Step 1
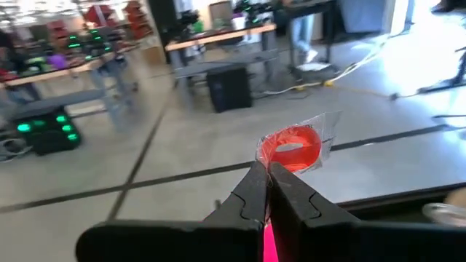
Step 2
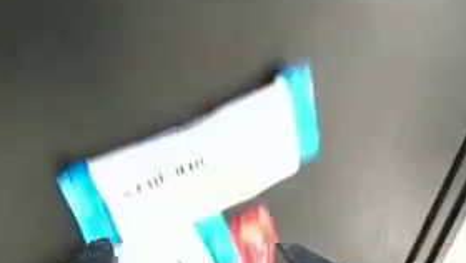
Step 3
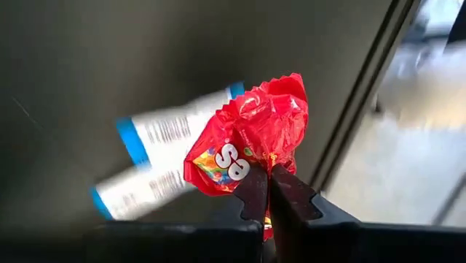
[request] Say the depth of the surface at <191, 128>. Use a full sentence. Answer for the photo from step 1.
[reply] The depth of the surface at <191, 128> is 8.7 ft.
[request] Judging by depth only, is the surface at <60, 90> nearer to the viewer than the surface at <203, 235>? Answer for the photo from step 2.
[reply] Yes.
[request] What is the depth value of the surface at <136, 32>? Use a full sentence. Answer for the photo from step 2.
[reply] In camera coordinates, the surface at <136, 32> has a depth of 0.6 ft.
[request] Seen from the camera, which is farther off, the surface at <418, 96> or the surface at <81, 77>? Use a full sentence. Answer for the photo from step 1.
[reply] Looking at the surface at <418, 96> and the surface at <81, 77>, the one further back is the surface at <81, 77>.
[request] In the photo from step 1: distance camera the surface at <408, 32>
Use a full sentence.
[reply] The distance from the camera to the surface at <408, 32> is 13.0 ft.
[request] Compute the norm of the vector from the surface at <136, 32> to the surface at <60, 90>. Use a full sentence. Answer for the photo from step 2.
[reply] The actual distance between the surface at <136, 32> and the surface at <60, 90> is close to 0.1 ft.
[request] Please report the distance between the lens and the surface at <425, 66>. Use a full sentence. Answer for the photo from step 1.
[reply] The distance between the lens and the surface at <425, 66> is 9.5 ft.
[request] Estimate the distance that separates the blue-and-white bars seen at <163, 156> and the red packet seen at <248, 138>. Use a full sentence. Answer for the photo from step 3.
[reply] The straight-line distance between the blue-and-white bars seen at <163, 156> and the red packet seen at <248, 138> is 0.3 ft.
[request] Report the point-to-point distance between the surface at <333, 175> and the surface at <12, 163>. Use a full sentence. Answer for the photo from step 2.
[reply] In the real scene, the surface at <333, 175> and the surface at <12, 163> are separated by 0.4 ft, point to point.
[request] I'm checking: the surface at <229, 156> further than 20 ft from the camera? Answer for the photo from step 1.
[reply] No.
